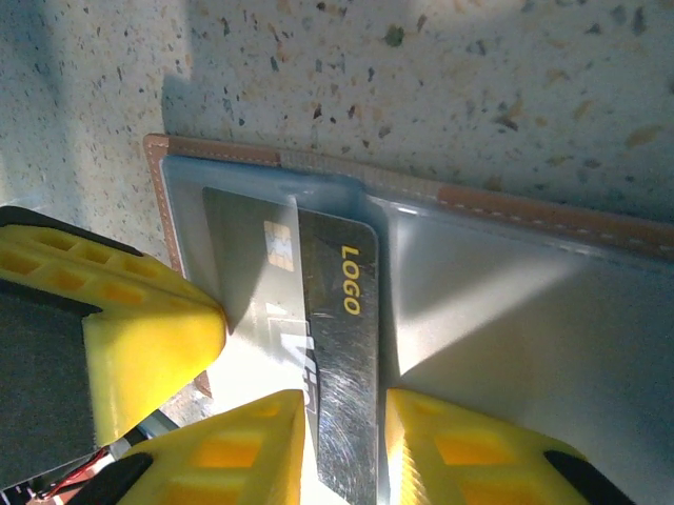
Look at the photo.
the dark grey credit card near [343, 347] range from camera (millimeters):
96
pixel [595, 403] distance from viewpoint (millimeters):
68
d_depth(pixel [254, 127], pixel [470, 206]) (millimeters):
32
